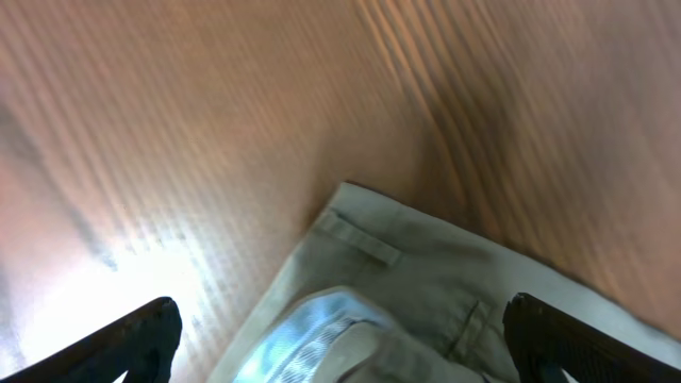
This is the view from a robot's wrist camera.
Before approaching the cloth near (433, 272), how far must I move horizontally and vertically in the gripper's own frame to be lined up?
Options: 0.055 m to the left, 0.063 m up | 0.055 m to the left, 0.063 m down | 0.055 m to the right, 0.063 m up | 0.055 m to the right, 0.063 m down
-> 0.055 m to the right, 0.063 m down
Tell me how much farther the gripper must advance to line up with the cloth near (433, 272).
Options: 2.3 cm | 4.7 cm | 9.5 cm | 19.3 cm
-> 9.5 cm
